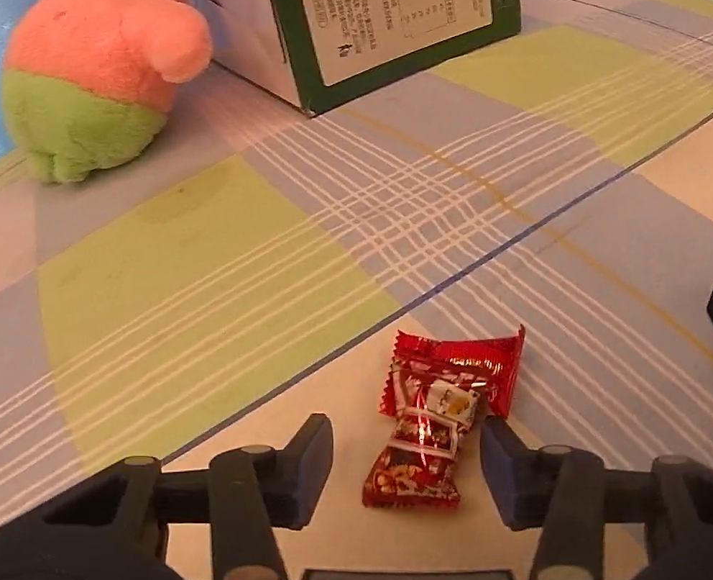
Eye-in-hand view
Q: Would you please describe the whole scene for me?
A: An open two-sided gripper is positioned around small, shiny red wrapped snacks on a checked cloth in pastel colours. Behind them are a soft orange-and-green toy and part of a green and white box with printed text.
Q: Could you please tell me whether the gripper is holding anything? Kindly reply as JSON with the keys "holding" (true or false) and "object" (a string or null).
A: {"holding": false, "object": null}
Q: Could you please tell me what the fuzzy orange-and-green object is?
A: It appears to be a plush toy.
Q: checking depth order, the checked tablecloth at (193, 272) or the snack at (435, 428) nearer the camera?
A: That would be the snack.
